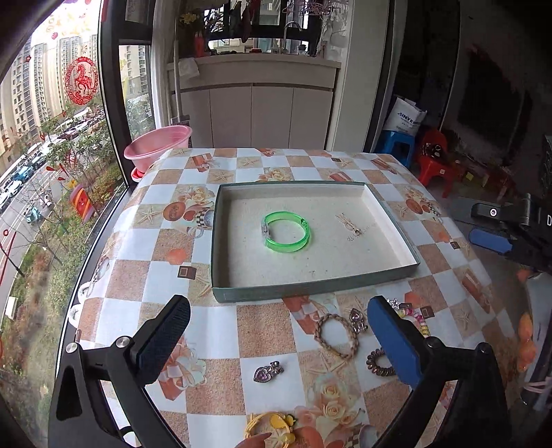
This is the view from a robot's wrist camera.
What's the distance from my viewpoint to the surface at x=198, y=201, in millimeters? 380
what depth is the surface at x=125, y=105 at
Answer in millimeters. 810
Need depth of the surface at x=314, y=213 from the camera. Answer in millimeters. 381
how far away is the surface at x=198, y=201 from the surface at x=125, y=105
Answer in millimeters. 1090
